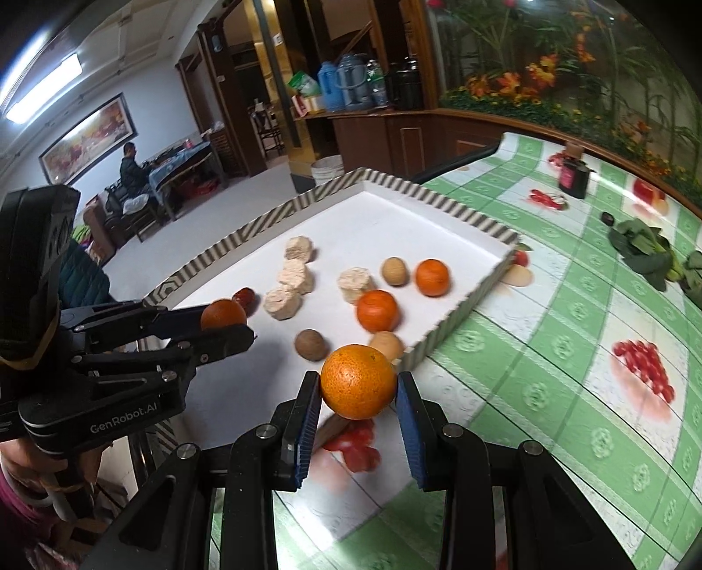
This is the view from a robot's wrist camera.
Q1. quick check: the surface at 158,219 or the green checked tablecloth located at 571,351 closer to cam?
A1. The green checked tablecloth located at 571,351

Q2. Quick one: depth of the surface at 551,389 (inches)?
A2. 5.9 in

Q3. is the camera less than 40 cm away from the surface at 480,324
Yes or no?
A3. Yes

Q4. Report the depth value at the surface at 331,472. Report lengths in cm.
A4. 14.8 cm

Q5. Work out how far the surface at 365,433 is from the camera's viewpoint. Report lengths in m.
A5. 0.162 m

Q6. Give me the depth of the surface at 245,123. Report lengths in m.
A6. 2.735 m

